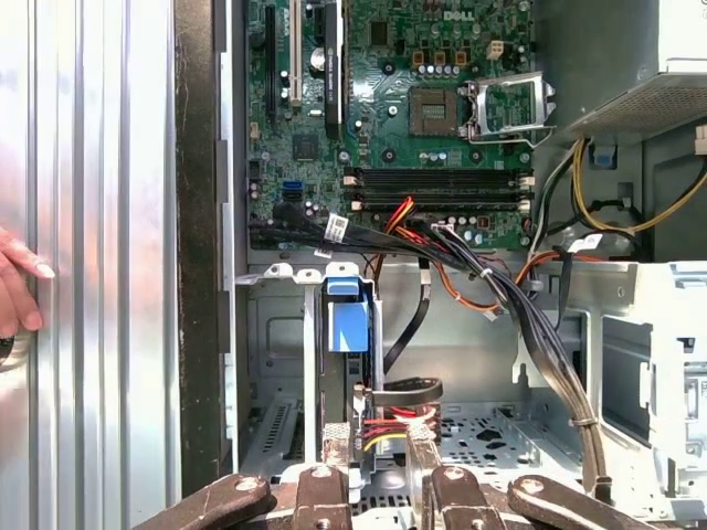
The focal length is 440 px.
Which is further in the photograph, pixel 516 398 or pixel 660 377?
pixel 516 398

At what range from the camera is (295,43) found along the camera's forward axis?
357 millimetres

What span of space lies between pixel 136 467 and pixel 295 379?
0.541 feet

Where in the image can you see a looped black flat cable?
(403, 387)

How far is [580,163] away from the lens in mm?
363

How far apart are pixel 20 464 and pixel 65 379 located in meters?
0.086

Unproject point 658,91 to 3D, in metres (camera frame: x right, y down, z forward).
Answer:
(0.190, -0.110, 0.267)

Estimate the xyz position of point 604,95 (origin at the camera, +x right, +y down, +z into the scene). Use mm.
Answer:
(169, -116, 290)

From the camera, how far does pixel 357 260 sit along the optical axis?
34.2cm

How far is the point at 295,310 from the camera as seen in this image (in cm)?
38.9

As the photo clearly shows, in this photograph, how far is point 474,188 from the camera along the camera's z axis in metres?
0.374

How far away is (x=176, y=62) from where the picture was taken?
21.2 cm

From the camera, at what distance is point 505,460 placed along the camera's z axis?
1.003 ft

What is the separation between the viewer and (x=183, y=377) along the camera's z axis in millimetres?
216

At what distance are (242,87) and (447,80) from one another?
6.89 inches

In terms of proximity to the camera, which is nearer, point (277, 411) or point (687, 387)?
point (687, 387)

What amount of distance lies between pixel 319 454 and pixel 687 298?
0.215m
